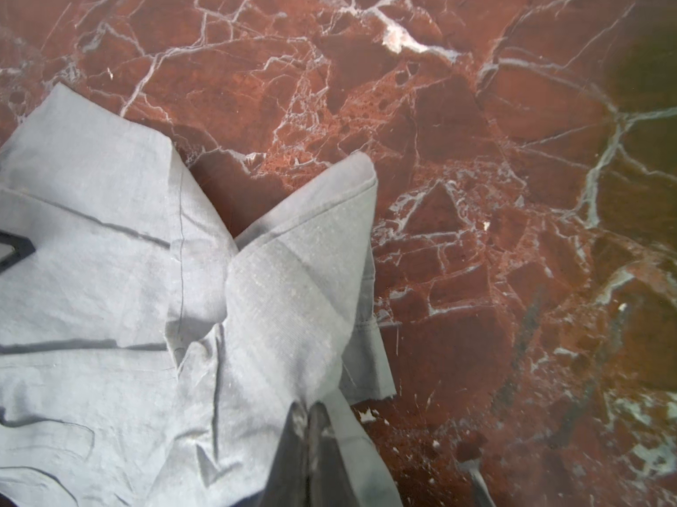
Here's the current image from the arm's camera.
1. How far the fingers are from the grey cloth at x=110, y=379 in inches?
9.6
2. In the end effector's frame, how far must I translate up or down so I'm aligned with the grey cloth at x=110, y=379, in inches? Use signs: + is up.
-5.1
